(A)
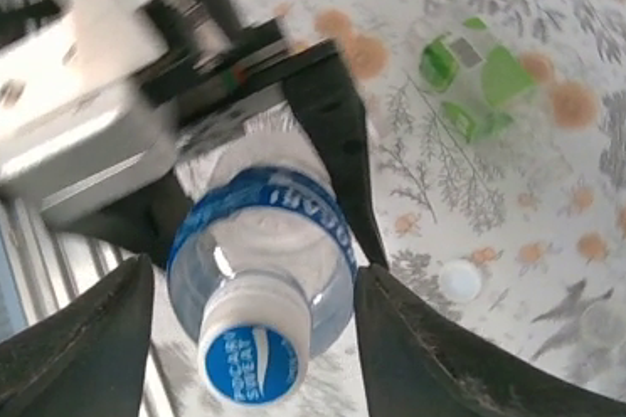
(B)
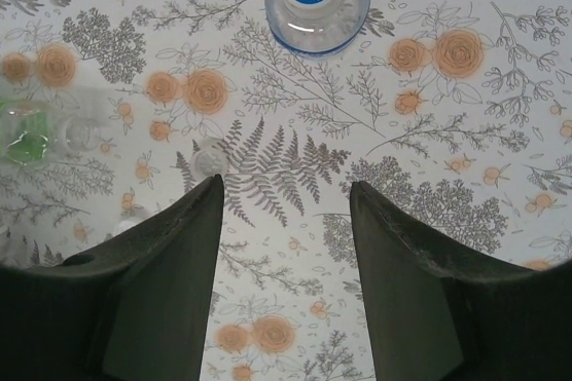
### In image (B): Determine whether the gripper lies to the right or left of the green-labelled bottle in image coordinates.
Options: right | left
right

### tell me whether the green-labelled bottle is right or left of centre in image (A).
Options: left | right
right

